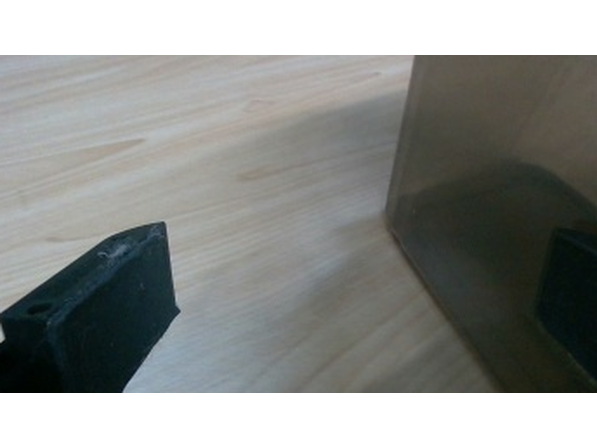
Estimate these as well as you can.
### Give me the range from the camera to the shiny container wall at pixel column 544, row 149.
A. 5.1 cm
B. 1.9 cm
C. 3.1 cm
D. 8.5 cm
D

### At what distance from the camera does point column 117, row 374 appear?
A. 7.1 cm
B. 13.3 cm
A

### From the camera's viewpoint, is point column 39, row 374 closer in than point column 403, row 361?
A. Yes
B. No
A

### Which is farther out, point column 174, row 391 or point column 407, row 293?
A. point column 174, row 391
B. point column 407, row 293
B

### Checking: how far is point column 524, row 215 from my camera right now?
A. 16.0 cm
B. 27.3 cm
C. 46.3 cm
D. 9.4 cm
D

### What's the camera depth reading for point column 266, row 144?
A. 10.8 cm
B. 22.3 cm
B

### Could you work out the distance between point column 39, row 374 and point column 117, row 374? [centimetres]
1.5 cm

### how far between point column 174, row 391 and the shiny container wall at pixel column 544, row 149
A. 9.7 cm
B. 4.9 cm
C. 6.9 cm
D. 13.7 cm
D

